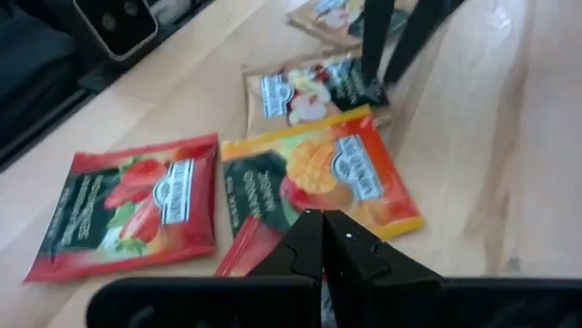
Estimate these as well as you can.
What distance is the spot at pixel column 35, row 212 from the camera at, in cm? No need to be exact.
14 cm
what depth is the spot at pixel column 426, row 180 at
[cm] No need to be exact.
13 cm
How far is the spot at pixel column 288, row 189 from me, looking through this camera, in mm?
128 mm
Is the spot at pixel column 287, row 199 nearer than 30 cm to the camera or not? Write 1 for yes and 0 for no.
1
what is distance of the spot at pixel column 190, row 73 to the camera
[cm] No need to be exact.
19 cm
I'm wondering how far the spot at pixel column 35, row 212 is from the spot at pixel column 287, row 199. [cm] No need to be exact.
12 cm
